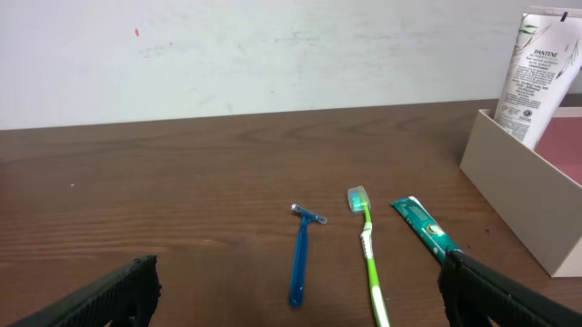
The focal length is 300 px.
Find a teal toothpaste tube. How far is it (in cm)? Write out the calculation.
Pixel: (437, 241)
Edge pixels: (416, 235), (434, 220)
Size in pixels = √((434 − 416)² + (235 − 220)²) = 23 px
Real size ≈ 2.5 cm
Depth = focal length × real size ÷ size in pixels = 300 × 2.5 ÷ 23 = 32.6 cm
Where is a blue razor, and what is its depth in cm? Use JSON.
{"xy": [310, 217], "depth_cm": 34.9}
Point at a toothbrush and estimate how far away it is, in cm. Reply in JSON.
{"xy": [358, 200], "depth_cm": 35.9}
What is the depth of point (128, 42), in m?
0.514
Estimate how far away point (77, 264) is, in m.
0.304
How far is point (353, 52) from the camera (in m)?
0.560
